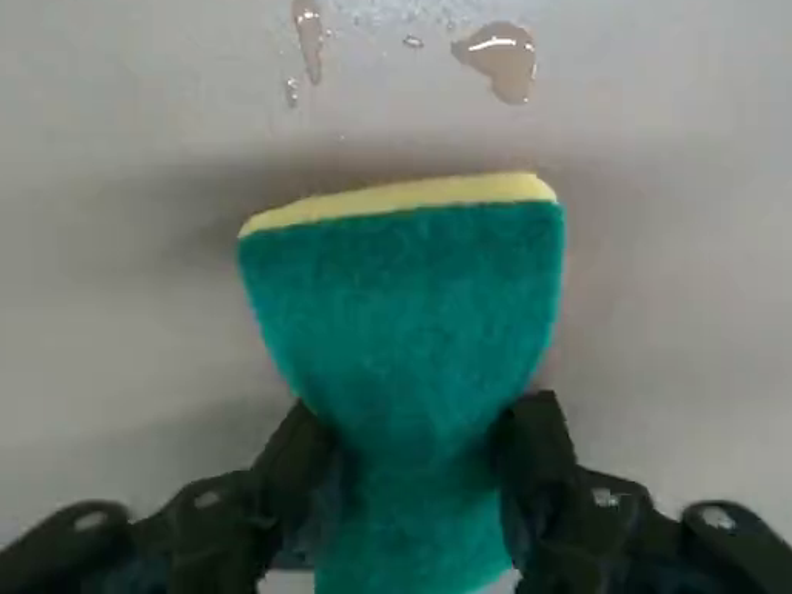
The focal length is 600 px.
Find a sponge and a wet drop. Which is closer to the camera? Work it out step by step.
Sponge: pixel (406, 300), depth ≈ 12.2 cm
Wet drop: pixel (498, 50), depth ≈ 14.5 cm
Compare the depths: 12.2 < 14.5
Closer: sponge
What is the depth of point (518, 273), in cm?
12.5
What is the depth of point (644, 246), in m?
0.160
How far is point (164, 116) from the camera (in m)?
0.144
